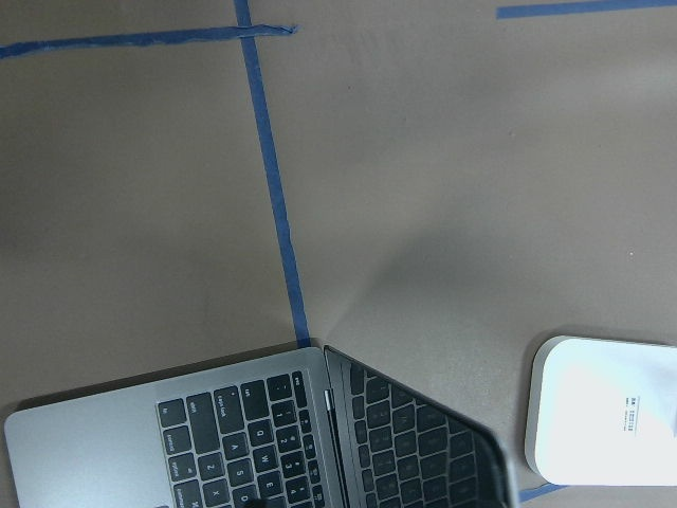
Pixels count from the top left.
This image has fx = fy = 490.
What depth does the camera see point 313,421 at, in cm?
36.2
In terms of distance from the camera, by what margin does point 601,351 exceed point 230,77, in cm?
5.9
How much distance separates the camera from point 399,103, in cm?
38.5
Which of point 428,113 and point 90,465 is at the front, depth-wise?
point 90,465
Depth reading at point 244,131, in cm?
35.6
